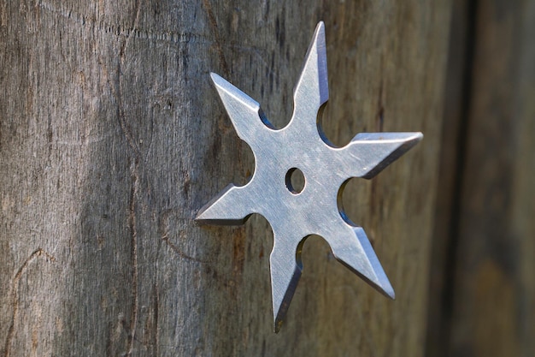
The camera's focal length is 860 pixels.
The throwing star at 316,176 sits 273 millimetres from the camera.
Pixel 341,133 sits 342 millimetres from the camera.
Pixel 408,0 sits 363 millimetres from the camera.
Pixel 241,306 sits 315 millimetres from the camera.
